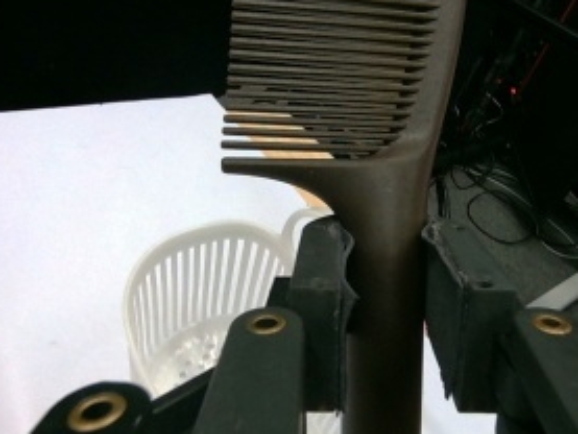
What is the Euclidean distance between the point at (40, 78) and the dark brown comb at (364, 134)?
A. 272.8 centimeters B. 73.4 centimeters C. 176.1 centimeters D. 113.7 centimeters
B
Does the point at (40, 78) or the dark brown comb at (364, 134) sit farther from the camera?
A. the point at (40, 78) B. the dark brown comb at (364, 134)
A
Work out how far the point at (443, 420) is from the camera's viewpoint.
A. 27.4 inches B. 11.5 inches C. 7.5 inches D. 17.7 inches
B
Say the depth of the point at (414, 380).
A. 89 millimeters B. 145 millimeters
A
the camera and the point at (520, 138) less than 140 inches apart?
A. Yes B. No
A
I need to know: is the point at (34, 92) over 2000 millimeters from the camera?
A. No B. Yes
A
